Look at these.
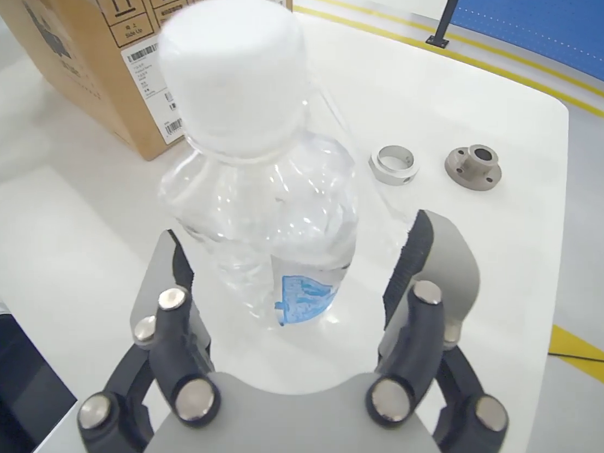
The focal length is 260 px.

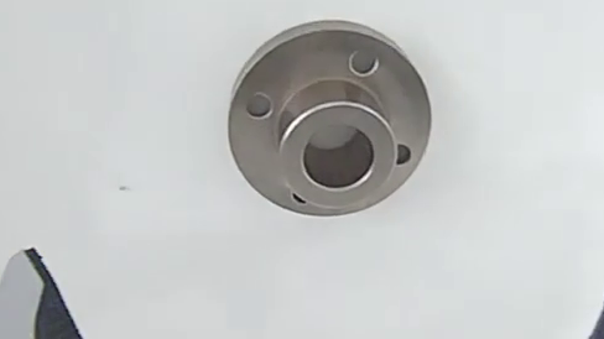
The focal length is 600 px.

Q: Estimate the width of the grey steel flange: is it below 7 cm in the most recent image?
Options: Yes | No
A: Yes
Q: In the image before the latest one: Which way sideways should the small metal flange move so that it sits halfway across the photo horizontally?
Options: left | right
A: left
